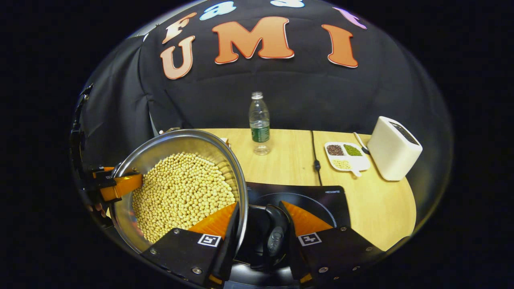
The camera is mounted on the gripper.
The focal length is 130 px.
Can the hand, opened 4 inches, get around the plastic bottle at 259,112? Yep
